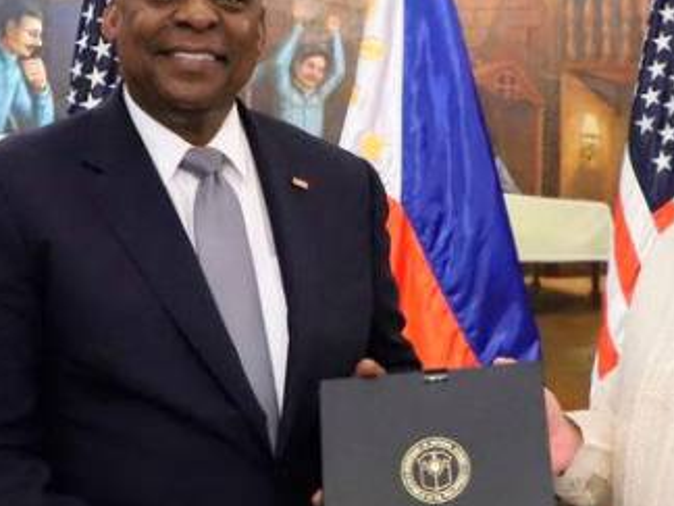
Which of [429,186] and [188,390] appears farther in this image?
[429,186]

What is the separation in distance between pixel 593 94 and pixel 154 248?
8.48ft

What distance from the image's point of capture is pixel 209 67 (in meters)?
2.01

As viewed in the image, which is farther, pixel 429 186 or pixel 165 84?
pixel 429 186

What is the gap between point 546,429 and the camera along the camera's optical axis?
1905mm

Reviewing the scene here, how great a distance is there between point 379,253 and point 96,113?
18.8 inches

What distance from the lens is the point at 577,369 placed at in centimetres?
433

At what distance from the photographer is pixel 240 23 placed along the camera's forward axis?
2026 mm

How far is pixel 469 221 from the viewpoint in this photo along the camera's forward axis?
157 inches

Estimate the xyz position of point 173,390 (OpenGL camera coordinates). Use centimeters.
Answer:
(-21, -18, -188)

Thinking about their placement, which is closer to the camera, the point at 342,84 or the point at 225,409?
the point at 225,409

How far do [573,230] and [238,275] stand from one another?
2409 millimetres

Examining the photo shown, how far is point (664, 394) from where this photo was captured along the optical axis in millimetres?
2005

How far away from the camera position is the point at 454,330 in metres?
3.94

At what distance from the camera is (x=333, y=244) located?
2.10m

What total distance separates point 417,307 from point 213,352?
6.82 ft

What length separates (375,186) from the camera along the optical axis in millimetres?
2262

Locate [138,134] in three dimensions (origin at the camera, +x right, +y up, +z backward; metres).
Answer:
(-0.28, 0.17, -2.06)

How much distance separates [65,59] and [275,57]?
24.0 inches

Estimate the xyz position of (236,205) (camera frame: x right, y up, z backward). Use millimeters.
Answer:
(-144, 68, -2067)

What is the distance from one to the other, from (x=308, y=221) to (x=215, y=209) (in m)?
0.14
